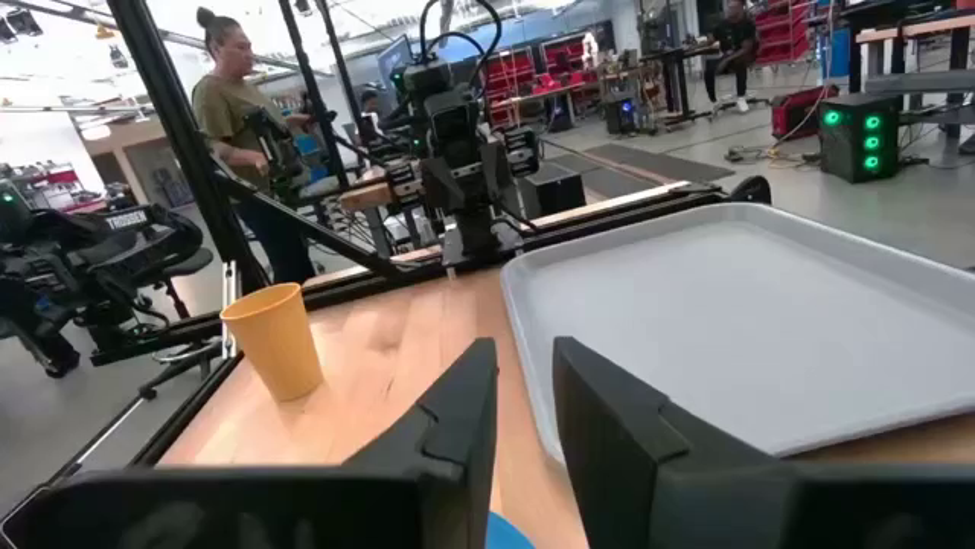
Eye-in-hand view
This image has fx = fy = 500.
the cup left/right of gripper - left
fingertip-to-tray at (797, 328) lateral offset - right by 24.7 centimetres
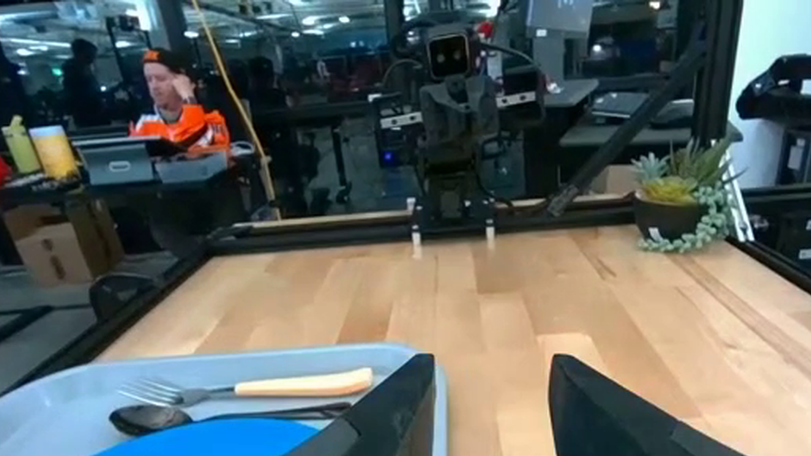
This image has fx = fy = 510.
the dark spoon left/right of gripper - left
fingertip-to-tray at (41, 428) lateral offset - left by 32.9 centimetres
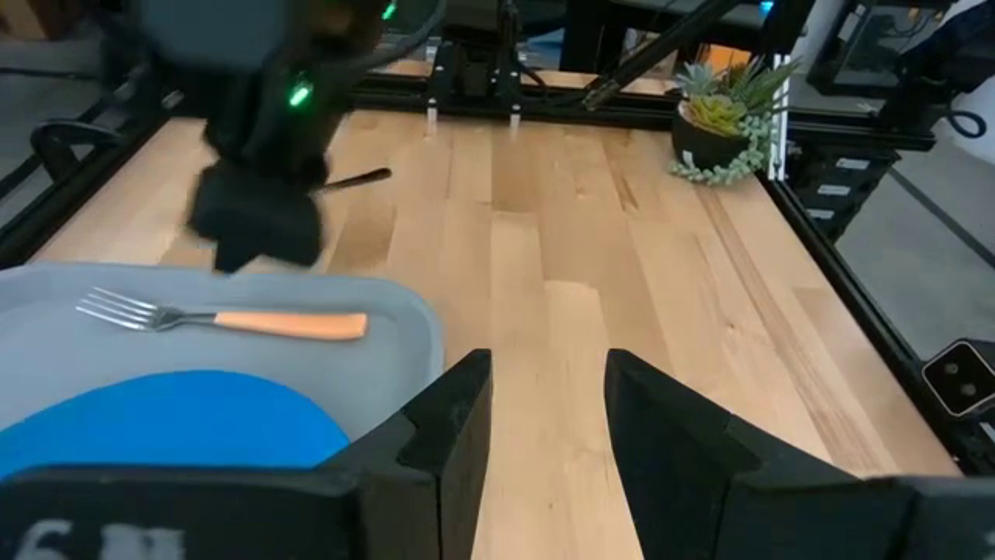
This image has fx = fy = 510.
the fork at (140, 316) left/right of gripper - left
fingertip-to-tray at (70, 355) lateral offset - left by 31.7 centimetres
